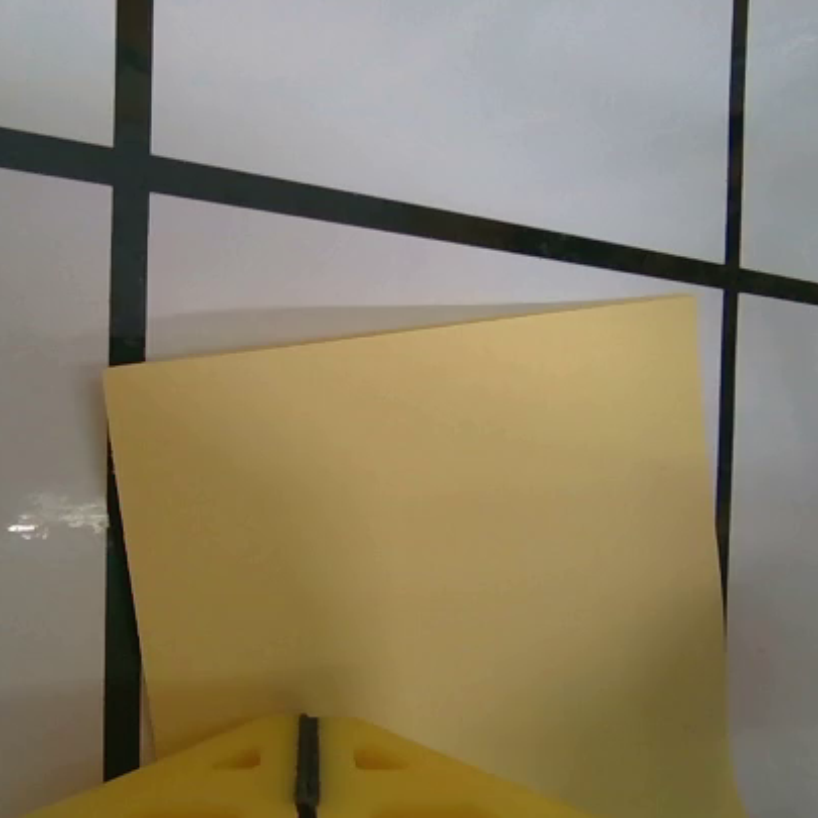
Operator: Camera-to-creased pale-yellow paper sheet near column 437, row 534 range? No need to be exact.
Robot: 10cm
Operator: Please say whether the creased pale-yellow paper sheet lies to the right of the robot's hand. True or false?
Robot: true
